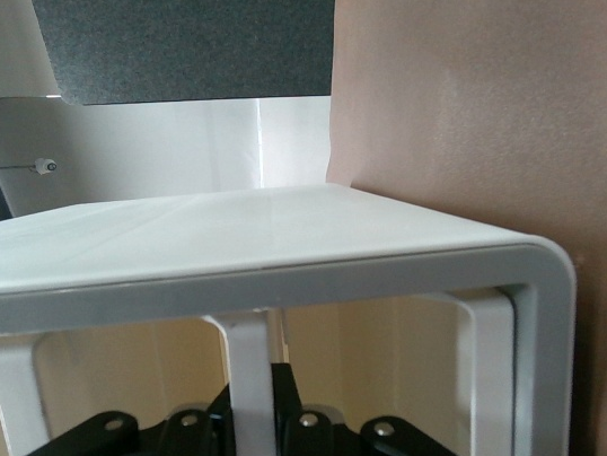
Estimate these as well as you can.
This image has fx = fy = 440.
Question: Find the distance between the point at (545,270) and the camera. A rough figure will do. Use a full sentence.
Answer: The distance from the camera to the point at (545,270) is 5 in.

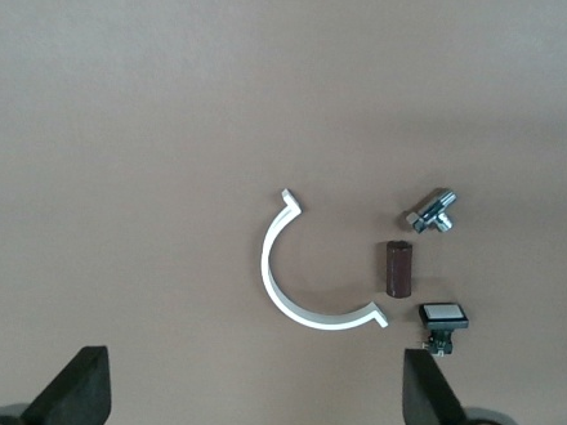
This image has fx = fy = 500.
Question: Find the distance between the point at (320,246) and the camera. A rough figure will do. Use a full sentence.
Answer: The distance from the camera to the point at (320,246) is 23 in.

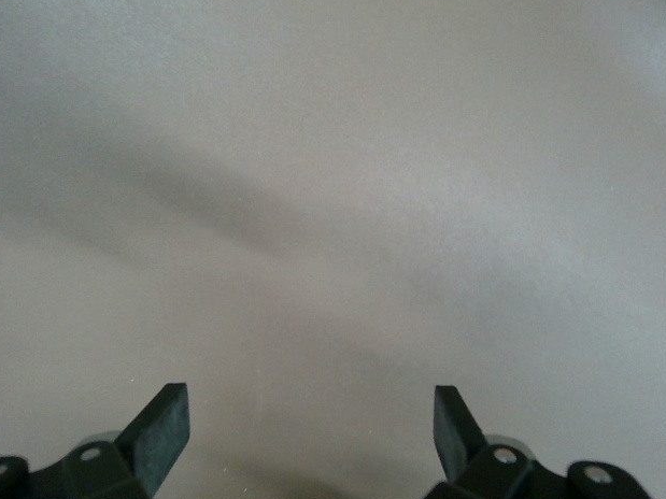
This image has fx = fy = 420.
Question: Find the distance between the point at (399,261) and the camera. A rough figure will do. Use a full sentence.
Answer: The distance from the camera to the point at (399,261) is 11 in.

